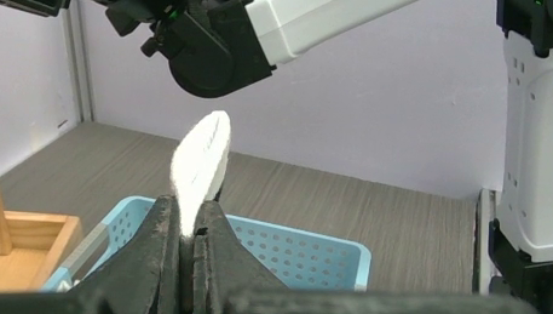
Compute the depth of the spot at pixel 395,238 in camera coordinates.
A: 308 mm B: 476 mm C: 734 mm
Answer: C
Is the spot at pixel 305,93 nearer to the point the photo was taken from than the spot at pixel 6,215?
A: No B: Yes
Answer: A
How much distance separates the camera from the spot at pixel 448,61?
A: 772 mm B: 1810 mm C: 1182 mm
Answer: A
